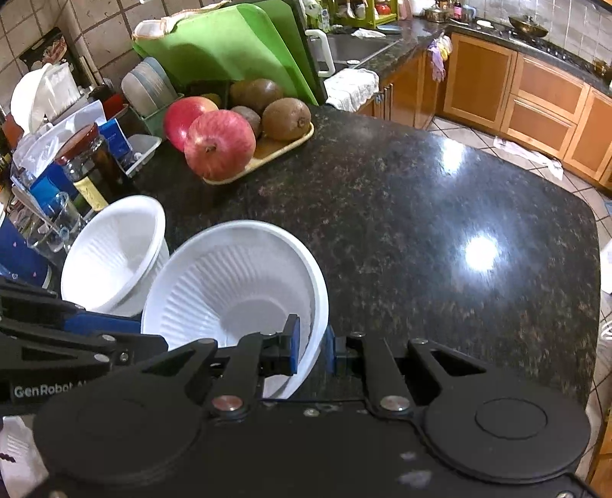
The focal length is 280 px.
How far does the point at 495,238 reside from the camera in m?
0.229

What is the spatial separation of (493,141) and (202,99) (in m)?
2.385

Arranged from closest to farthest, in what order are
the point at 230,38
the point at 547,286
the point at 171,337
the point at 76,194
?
1. the point at 171,337
2. the point at 547,286
3. the point at 76,194
4. the point at 230,38

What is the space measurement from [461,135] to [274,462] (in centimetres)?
248.6

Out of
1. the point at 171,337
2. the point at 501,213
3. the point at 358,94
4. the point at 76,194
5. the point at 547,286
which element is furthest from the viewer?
the point at 358,94

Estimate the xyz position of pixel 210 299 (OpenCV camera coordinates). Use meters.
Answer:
(-0.073, 0.032, 0.188)

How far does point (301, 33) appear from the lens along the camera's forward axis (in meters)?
0.393

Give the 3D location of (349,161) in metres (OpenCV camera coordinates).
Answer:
(0.040, -0.104, 0.311)

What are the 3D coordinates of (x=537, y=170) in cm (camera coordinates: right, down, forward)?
(175.0, -65.0, 166.1)

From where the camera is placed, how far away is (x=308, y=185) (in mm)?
297

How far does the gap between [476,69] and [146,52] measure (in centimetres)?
219.1

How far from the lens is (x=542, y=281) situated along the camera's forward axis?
19.6 centimetres

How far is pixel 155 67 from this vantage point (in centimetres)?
34.9

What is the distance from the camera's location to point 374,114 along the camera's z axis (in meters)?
0.940

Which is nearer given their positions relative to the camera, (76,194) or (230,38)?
(76,194)

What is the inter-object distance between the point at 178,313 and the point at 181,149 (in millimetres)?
256

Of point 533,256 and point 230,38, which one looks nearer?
point 533,256

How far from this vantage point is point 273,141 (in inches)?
14.02

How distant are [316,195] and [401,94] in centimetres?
116.8

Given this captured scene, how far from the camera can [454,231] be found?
23.9 cm

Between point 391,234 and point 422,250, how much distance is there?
0.031 m

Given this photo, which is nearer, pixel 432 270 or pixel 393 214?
pixel 432 270

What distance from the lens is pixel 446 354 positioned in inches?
2.99
